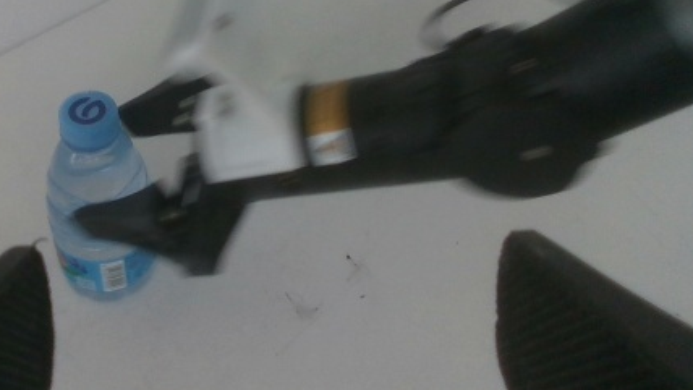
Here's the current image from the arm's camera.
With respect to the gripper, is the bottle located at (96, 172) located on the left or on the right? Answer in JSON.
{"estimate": "left"}
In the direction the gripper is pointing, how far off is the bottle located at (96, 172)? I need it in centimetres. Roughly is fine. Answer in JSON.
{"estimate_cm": 26}
